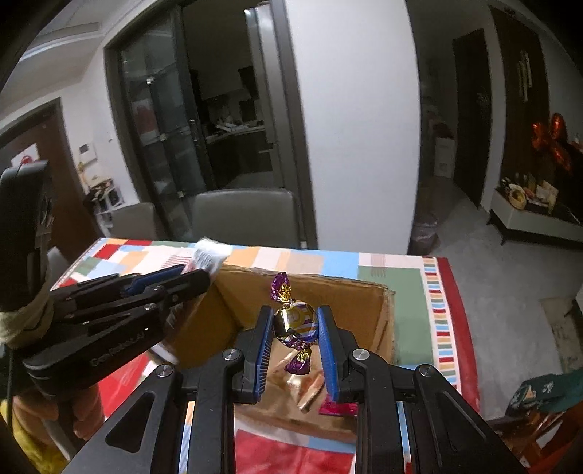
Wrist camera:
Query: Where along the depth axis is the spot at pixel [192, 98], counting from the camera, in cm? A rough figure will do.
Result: I'd say 112cm.
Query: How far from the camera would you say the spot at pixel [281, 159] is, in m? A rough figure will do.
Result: That's 1.42m.
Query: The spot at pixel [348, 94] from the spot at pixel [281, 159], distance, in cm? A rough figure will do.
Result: Around 67cm.
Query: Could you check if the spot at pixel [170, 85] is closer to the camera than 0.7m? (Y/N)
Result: N
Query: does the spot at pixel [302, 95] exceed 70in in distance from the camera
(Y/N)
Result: N
